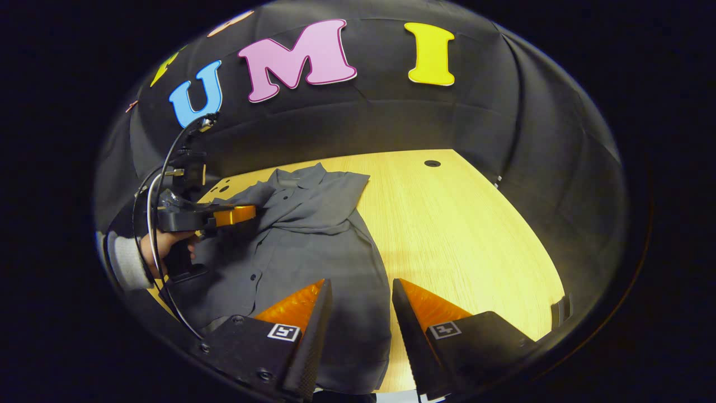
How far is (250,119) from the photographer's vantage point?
486 mm

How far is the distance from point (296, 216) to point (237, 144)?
51.1 cm

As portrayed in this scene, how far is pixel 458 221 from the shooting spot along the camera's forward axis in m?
0.318

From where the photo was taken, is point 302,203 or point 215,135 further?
point 215,135

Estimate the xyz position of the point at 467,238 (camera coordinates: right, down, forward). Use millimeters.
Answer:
(197, 67, 277)

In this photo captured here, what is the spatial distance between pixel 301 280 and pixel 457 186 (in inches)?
17.24

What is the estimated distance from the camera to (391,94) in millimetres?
455

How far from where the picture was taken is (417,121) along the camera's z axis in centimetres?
54.0

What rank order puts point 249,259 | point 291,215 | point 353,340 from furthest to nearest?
1. point 291,215
2. point 249,259
3. point 353,340

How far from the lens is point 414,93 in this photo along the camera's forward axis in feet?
1.469

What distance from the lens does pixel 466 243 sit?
10.58 inches

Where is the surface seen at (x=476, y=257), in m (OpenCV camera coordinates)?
(0.195, 0.096, 0.240)

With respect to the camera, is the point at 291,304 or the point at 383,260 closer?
the point at 291,304

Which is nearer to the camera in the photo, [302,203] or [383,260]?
[383,260]

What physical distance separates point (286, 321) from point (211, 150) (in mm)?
861

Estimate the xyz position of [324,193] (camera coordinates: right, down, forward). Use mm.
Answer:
(-81, -32, 410)

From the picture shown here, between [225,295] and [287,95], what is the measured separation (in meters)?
0.622

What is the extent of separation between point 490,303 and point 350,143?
65.8 centimetres

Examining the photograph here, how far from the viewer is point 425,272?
24.1 cm

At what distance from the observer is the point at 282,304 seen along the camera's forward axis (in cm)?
9.9

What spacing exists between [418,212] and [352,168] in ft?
1.026

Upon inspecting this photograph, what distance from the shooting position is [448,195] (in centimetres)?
39.7

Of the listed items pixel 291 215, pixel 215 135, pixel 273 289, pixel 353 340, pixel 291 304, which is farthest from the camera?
pixel 215 135
